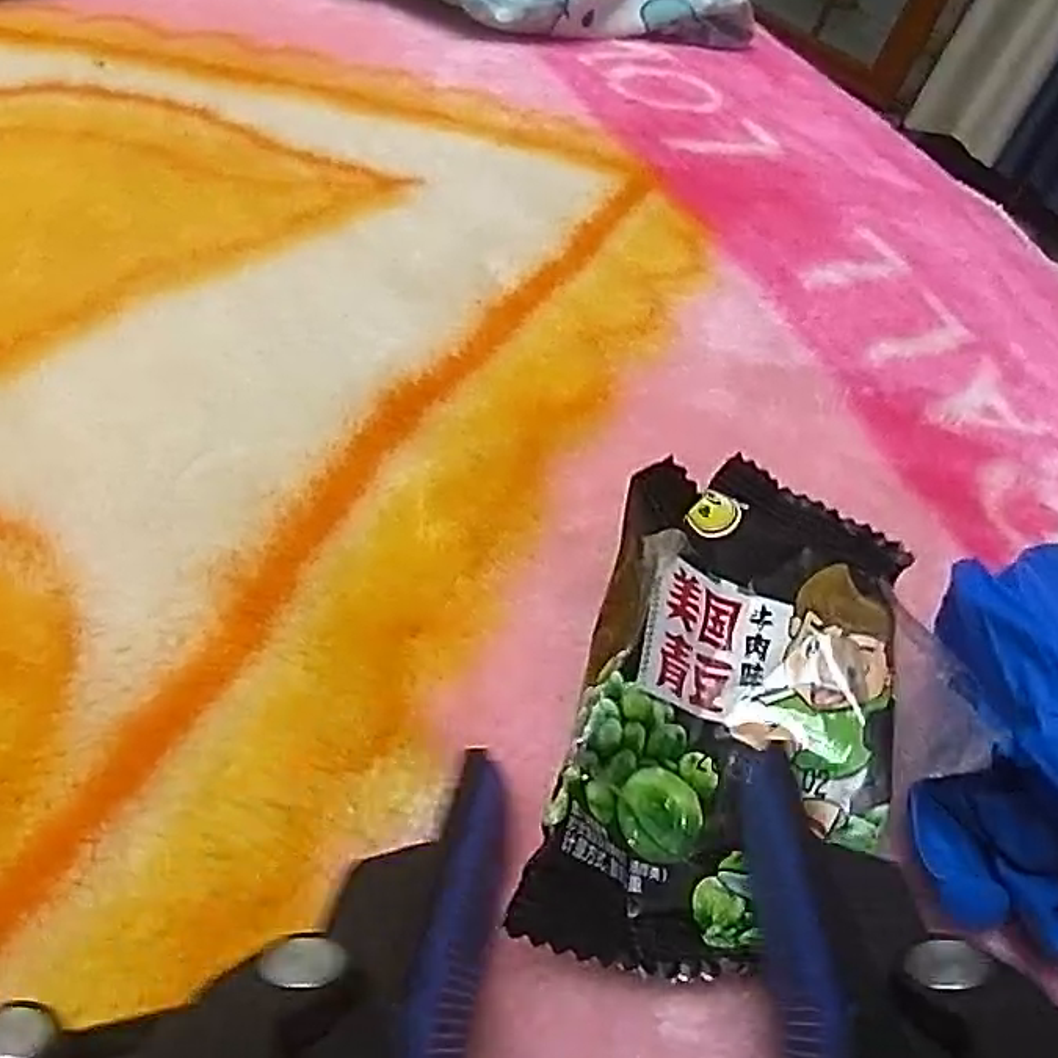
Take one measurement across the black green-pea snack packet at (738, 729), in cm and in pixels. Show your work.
Actual size ≈ 4.0 cm
Edges: (586, 685), (890, 773)
Size in the image = √((890 - 586)² + (773 - 685)²) = 316 px
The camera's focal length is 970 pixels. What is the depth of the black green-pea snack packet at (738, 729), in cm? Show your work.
Depth = focal length × actual size / size in the image = 970 × 4.0 / 316 = 12.3 cm
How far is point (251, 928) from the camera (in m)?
0.10
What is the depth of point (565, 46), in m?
0.30
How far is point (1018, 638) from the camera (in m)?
0.13
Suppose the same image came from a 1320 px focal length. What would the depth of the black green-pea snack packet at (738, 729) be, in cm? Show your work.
Depth = focal length × actual size / size in the image = 1320 × 4.0 / 316 = 16.7 cm
